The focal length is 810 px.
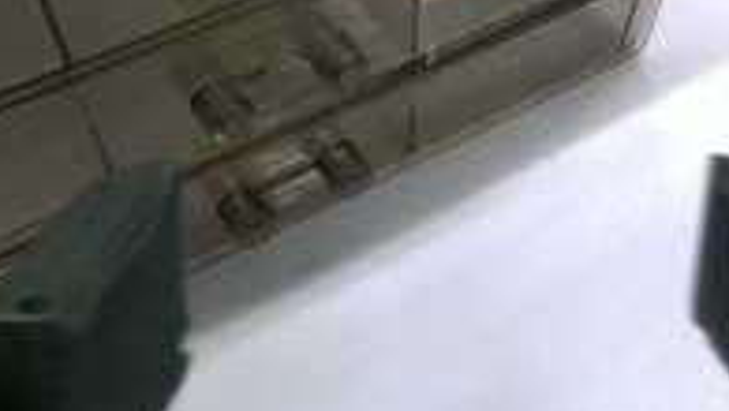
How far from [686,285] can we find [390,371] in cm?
7.4

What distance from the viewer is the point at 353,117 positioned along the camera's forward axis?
0.615 ft

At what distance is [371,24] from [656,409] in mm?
102

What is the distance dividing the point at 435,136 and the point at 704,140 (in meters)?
0.074

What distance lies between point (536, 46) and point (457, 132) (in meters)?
0.030

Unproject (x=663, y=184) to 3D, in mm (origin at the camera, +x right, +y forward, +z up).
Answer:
(78, 212, 6)

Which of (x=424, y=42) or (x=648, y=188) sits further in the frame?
(x=648, y=188)

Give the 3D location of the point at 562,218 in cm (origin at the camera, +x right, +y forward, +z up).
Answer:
(5.0, 20.5, -0.3)

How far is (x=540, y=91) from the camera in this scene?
0.744 ft

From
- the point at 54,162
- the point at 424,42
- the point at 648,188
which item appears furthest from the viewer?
the point at 648,188

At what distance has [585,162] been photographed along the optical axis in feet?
0.706

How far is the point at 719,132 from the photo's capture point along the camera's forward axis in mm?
222

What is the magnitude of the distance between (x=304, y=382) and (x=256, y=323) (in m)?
0.019

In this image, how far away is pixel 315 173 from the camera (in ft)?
0.635

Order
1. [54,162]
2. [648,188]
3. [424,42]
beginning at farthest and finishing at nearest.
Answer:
1. [648,188]
2. [424,42]
3. [54,162]

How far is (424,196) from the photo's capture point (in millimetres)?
209

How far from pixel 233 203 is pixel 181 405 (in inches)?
1.78

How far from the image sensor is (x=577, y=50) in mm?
220

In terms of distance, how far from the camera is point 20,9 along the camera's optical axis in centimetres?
12.4

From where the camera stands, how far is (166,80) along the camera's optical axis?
0.149 m

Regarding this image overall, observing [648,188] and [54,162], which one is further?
[648,188]

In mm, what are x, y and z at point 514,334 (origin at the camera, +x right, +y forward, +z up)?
(34, 187, -29)

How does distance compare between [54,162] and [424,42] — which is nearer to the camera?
[54,162]
